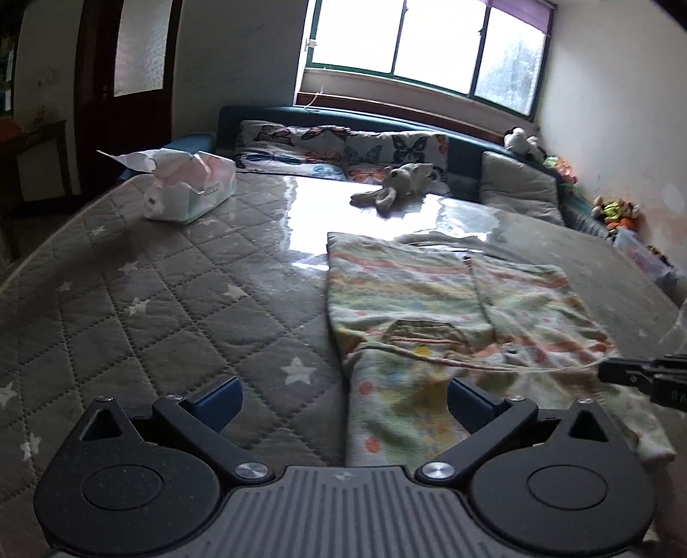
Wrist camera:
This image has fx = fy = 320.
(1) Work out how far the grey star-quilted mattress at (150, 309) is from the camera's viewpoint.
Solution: 22.5 cm
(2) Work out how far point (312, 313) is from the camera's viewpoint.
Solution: 25.4 cm
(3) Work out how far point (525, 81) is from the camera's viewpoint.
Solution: 203.2 cm
